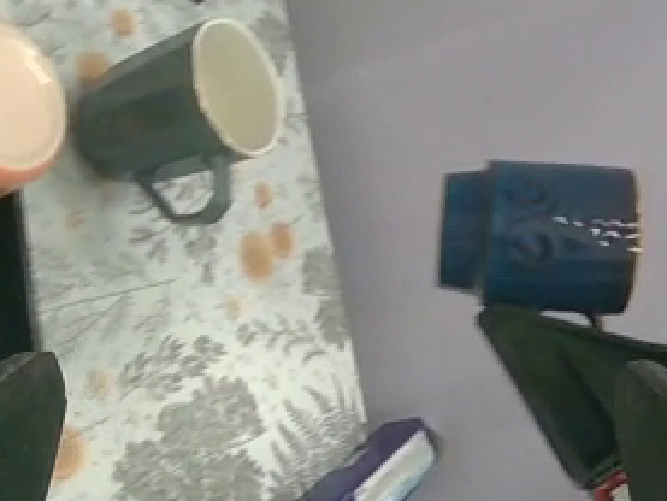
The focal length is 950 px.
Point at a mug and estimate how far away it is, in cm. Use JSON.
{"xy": [196, 102], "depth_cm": 52.1}
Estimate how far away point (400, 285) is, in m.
0.830
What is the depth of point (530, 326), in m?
0.388
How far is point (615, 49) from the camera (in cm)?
72.5
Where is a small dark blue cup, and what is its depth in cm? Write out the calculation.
Position in the image: (538, 234)
Endpoints: (441, 229), (638, 243)
Span in the image = sqrt((638 - 441)^2 + (243 - 229)^2) = 197 px
Physical span: about 7.9 cm
Distance from the camera = focal length * physical span / span in the image = 950 * 7.9 / 197 = 38.1 cm
